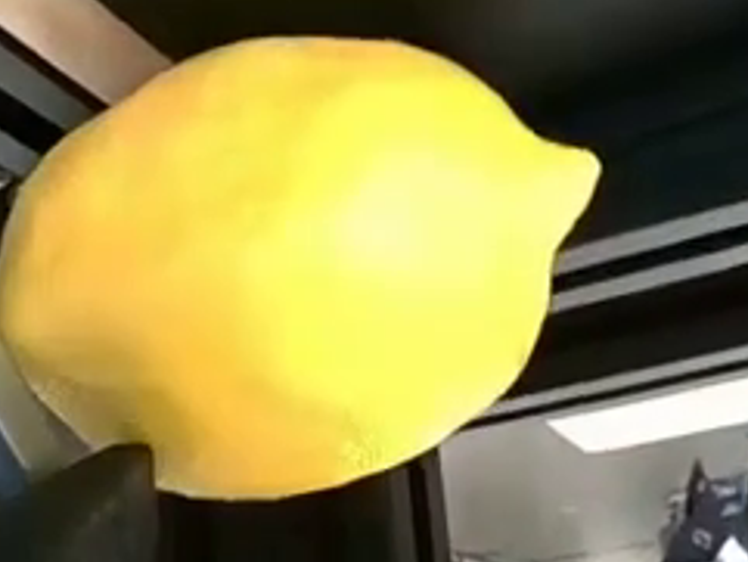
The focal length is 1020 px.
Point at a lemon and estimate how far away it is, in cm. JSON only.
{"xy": [271, 287], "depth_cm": 9.8}
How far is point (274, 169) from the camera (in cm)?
9.8
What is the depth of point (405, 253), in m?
0.100
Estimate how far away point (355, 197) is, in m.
0.098
